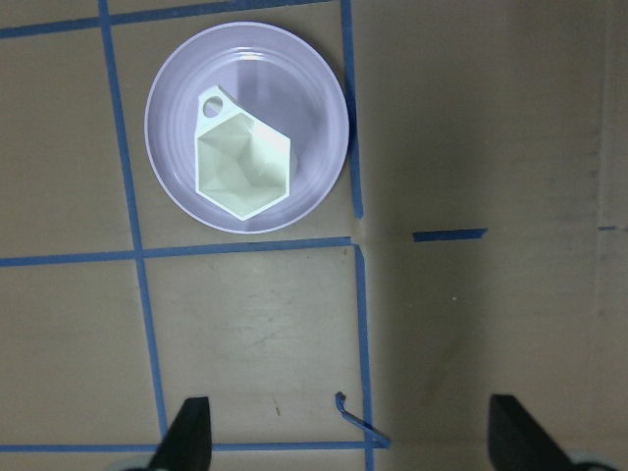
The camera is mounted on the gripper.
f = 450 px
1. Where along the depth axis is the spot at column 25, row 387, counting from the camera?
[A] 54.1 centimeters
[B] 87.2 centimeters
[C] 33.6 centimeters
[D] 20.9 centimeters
A
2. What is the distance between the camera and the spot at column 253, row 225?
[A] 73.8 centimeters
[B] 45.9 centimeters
B
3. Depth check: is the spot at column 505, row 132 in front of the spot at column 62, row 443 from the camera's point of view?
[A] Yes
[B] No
A
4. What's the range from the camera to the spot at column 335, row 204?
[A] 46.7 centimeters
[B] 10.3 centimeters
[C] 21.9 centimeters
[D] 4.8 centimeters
A
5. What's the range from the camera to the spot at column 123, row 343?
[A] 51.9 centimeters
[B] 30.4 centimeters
A
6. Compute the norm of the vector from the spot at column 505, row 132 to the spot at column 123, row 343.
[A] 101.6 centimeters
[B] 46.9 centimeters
B
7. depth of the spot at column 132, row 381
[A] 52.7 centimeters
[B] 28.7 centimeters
A
